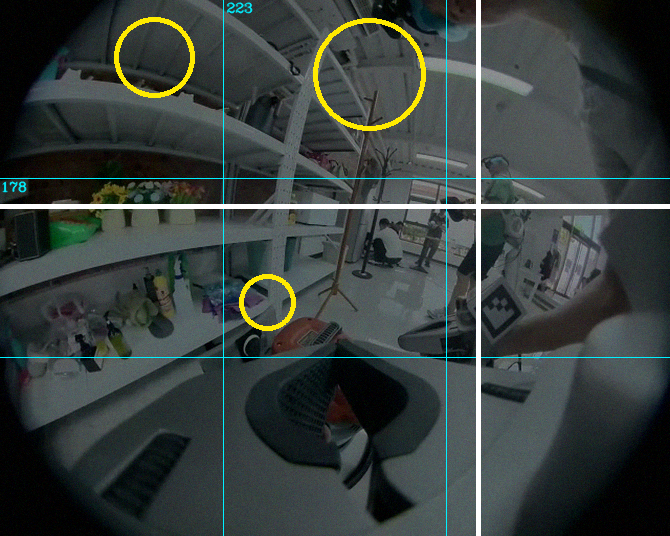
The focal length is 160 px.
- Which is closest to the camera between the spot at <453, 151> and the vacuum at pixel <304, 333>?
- The vacuum at pixel <304, 333>
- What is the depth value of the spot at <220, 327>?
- 23.6 inches
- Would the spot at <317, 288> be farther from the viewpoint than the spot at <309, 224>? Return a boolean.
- True
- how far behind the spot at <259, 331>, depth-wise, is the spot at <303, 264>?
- 48.3 inches
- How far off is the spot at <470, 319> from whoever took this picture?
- 7.3 inches
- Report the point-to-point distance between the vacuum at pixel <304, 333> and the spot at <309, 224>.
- 40.7 inches
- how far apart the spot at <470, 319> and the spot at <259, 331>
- 18.8 inches
